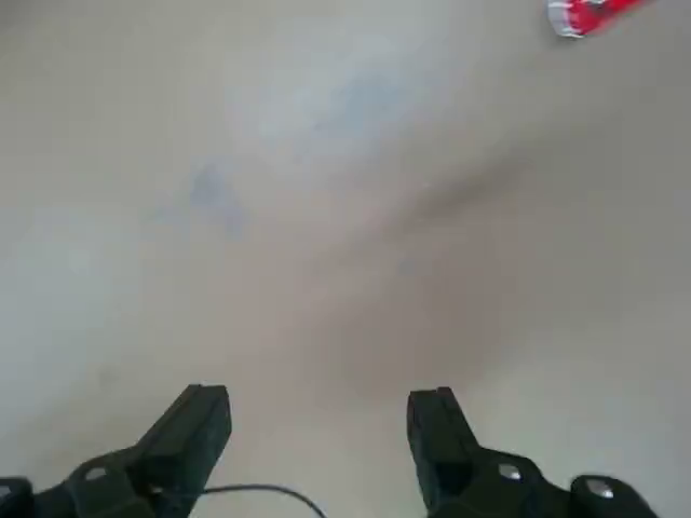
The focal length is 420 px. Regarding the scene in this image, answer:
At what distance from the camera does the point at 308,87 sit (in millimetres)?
446

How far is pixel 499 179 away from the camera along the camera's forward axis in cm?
45.6

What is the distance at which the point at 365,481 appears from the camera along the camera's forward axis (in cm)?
64.7

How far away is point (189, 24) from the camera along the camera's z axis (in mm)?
437

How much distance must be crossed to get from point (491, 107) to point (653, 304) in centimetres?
30.3

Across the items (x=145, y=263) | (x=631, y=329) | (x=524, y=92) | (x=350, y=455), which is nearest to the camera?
(x=524, y=92)

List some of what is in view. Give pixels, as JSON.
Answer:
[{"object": "car", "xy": [588, 14]}]

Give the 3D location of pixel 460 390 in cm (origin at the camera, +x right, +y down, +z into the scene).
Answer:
(15.0, 17.1, 56.1)

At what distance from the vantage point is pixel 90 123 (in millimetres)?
490

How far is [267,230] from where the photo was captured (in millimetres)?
512

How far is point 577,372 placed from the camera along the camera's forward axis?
20.88 inches

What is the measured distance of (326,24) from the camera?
421 millimetres

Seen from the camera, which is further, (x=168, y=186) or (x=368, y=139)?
(x=168, y=186)

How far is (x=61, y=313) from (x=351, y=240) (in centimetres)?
44.3

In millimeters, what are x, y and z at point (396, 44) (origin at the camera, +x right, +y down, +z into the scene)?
(48, -222, 420)

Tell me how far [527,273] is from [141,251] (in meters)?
0.486

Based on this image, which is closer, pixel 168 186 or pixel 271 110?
pixel 271 110

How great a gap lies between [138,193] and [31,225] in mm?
169
